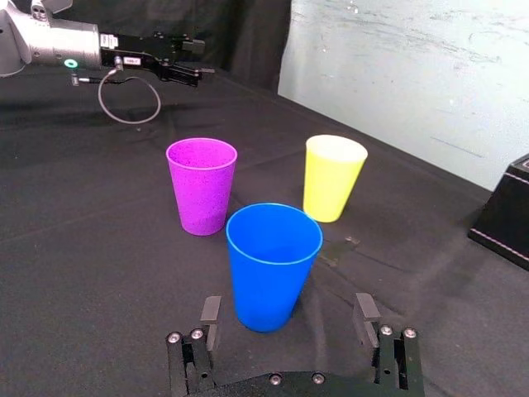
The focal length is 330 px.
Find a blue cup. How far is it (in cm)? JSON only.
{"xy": [273, 265], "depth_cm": 18.9}
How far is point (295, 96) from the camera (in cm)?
109.3
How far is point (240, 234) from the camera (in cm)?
23.8
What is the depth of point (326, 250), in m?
0.33
